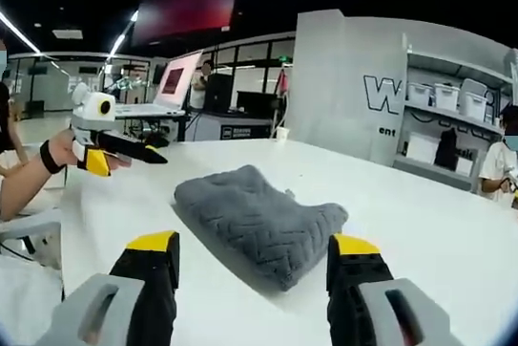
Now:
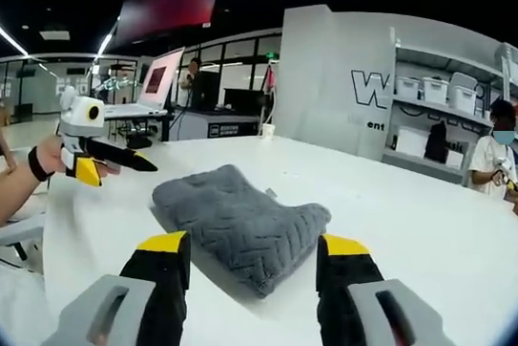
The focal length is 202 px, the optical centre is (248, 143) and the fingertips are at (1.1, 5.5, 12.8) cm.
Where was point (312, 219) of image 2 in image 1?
[332, 218]
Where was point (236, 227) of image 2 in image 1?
[262, 224]
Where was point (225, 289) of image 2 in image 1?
[249, 282]
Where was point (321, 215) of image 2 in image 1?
[339, 214]
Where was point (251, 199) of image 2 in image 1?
[272, 198]
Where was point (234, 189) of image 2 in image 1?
[255, 189]
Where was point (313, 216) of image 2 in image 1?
[332, 215]
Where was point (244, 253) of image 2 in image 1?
[271, 248]
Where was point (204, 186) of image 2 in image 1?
[226, 186]
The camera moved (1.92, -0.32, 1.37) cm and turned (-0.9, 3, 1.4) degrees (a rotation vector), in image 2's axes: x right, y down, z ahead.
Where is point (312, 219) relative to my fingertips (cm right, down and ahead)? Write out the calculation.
Match in image 1: (332, 218)
Lens distortion: too large to triangulate
Depth by eye: about 22.3 cm
Right of the camera: about 7.7 cm
Down from the camera: about 9.2 cm
From the fingertips = (right, down, depth) - fingertips = (7.7, 9.2, 22.3) - (1.1, 5.5, 12.8) = (6.6, 3.7, 9.5) cm
If I closed now, would that point be between the fingertips? no
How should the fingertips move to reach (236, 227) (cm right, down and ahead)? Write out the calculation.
Match in image 1: (262, 224)
Lens distortion: too large to triangulate
Depth by eye: about 20.4 cm
Right of the camera: about -1.3 cm
Down from the camera: about 9.1 cm
From the fingertips = (right, down, depth) - fingertips = (-1.3, 9.1, 20.4) - (1.1, 5.5, 12.8) = (-2.4, 3.6, 7.6) cm
If I closed now, would that point be between the fingertips? no
